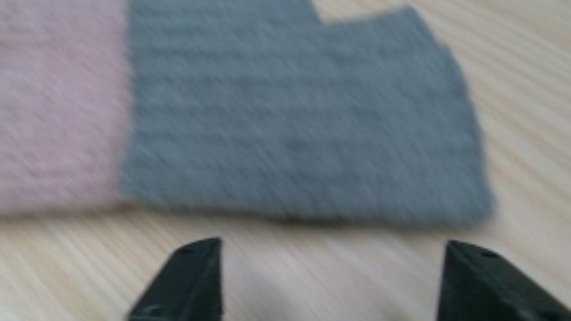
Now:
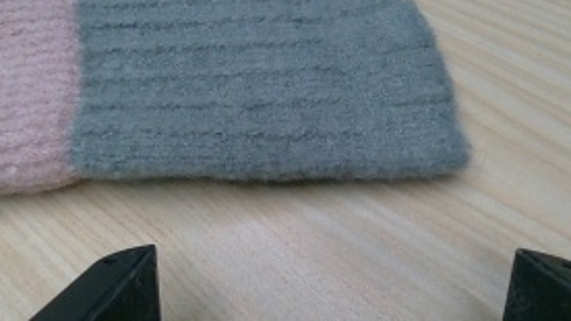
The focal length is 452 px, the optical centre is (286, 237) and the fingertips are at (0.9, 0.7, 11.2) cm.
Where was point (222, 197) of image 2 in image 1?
[261, 232]
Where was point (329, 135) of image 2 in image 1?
[365, 179]
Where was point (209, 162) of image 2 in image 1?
[252, 198]
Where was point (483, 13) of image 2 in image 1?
[515, 63]
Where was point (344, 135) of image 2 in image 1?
[379, 180]
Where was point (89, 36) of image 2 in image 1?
[141, 62]
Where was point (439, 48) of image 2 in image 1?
[470, 97]
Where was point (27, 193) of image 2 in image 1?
[76, 215]
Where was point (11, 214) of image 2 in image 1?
[59, 234]
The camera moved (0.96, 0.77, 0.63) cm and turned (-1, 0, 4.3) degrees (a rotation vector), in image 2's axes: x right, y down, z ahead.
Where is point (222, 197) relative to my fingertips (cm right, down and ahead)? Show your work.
In image 1: (261, 232)
Lens distortion: small
Without the rotation = (261, 232) rotated by (1, 0, -4.3) degrees = (260, 226)
Disparity in x = 260 - 222 = 38 px
Pixels from centre = 260 - 286 = -26 px
Depth = (focal length · move right - pixels from centre · move ahead) / disparity = (452 · 0.96 - (-26) · 0.63) / 38 = (433.92 - (-16.38)) / 38 = 450.3 / 38 = 11.8 cm
Right of the camera = (x - centre x) · depth / focal length = (222 - 286) · 11.8 / 452 = -1.7 cm
Down from the camera = (y - centre y) · depth / focal length = (197 - 237) · 11.8 / 452 = -1.0 cm
Offset = (right, down, depth) - fingertips = (-1.7, -1.0, 11.8) - (0.9, 0.7, 11.2) = (-2.6, -1.7, 0.6) cm
Between the fingers? maybe
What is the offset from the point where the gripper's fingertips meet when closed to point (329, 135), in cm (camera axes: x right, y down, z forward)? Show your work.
In image 1: (365, 179)
Lens distortion: small
Without the rotation = (365, 179) rotated by (1, 0, -4.3) degrees = (360, 165)
Disparity in x = 360 - 329 = 31 px
Pixels from centre = 360 - 286 = 74 px
Depth = (focal length · move right - pixels from centre · move ahead) / disparity = (452 · 0.96 - 74 · 0.63) / 31 = (433.92 - 46.62) / 31 = 387.3 / 31 = 12.5 cm
Right of the camera = (x - centre x) · depth / focal length = (329 - 286) · 12.5 / 452 = 1.2 cm
Down from the camera = (y - centre y) · depth / focal length = (135 - 237) · 12.5 / 452 = -2.8 cm
Offset = (right, down, depth) - fingertips = (1.2, -2.8, 12.5) - (0.9, 0.7, 11.2) = (0.3, -3.5, 1.3) cm
Between the fingers? no
